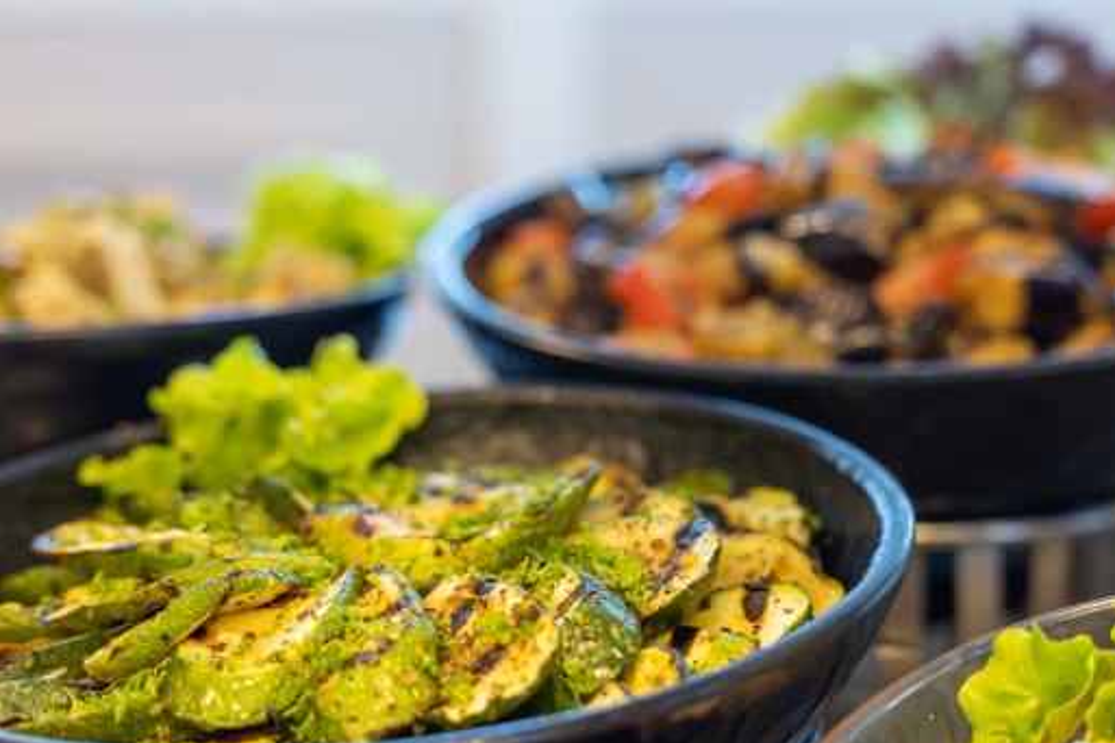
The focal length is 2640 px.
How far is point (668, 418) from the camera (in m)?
0.939
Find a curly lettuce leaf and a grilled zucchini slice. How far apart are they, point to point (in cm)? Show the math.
Curly lettuce leaf: pixel (266, 424), depth ≈ 95.8 cm
Grilled zucchini slice: pixel (455, 529), depth ≈ 83.2 cm
Difference in the image plane ≈ 8.1 cm
Depth difference = 95.8 - 83.2 = 12.6 cm
Total distance = √(difference in the image plane² + depth difference²) = √(8.1² + 12.6²) = 15.0 cm
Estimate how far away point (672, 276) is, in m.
1.132
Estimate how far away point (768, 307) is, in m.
1.098
